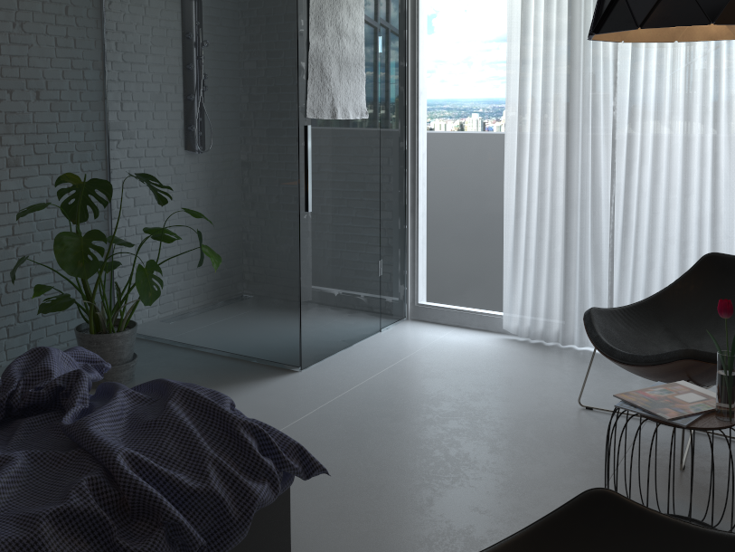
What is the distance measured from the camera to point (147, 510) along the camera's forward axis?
5.71 feet

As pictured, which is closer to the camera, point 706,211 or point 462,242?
point 706,211

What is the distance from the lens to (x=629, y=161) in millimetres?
4231

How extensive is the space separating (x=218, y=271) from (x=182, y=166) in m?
0.62

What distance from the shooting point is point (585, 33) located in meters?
4.24

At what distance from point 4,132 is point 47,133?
27cm

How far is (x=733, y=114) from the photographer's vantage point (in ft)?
13.1

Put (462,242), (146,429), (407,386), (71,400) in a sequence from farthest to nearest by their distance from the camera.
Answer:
1. (462,242)
2. (407,386)
3. (71,400)
4. (146,429)

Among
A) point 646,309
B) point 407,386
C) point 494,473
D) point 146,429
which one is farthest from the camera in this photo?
point 407,386

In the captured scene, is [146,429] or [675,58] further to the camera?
[675,58]

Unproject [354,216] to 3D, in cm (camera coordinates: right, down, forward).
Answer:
(-7, -34, 452)

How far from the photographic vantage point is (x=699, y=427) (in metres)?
2.42

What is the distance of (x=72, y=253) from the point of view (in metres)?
3.42

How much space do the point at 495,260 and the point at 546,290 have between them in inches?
15.2

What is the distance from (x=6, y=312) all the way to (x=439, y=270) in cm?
255

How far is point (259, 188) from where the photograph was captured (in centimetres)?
414

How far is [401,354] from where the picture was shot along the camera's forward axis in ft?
14.8

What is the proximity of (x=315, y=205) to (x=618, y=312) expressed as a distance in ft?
5.14

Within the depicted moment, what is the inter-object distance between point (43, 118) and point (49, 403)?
2.55 meters

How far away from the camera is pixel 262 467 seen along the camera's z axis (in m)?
1.99

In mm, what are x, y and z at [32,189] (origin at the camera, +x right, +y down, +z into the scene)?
(-1824, -466, 4258)

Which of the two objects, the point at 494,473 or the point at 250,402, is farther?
the point at 250,402

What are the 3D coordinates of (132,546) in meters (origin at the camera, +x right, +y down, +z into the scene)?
(-0.47, 0.54, 1.66)
